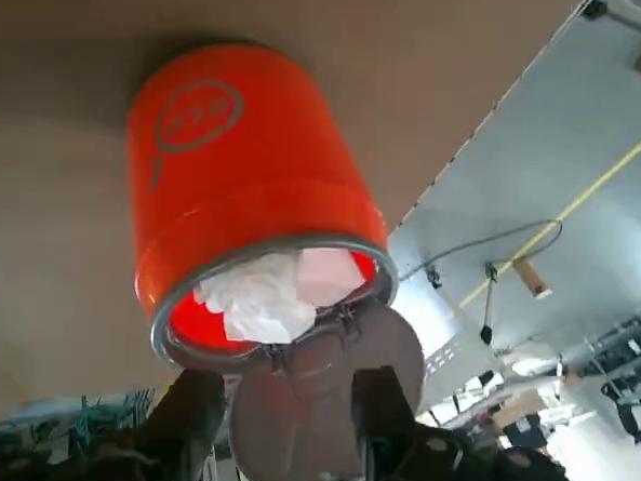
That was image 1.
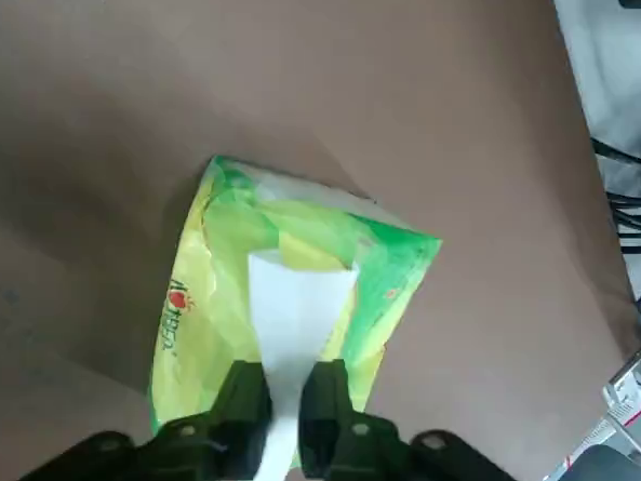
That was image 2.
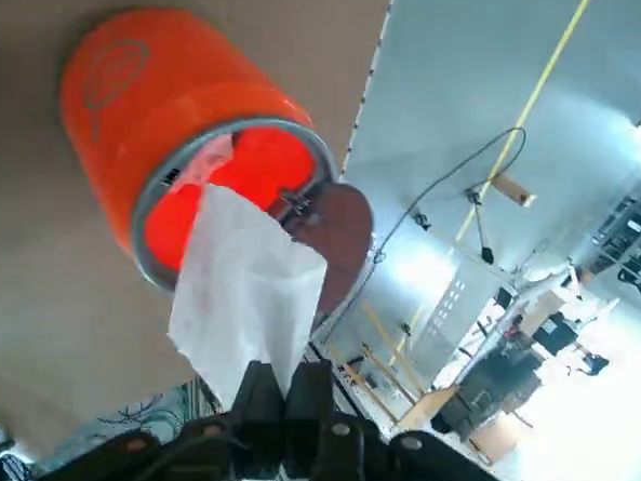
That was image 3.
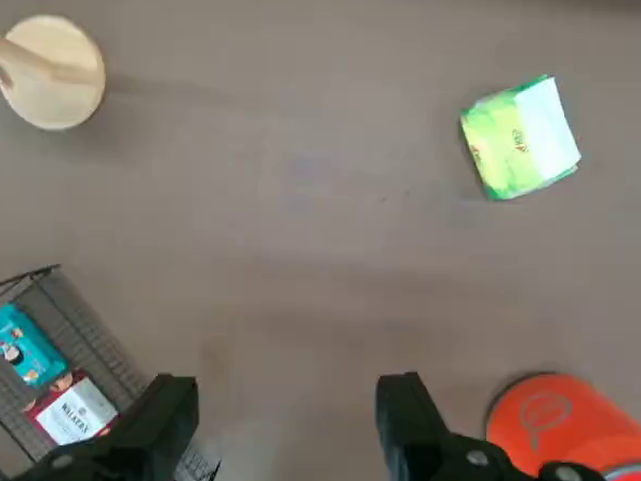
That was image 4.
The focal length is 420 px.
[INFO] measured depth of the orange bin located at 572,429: 1.6 feet
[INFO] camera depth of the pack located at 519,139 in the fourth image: 1.7 feet
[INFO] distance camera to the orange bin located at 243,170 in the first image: 0.8 feet
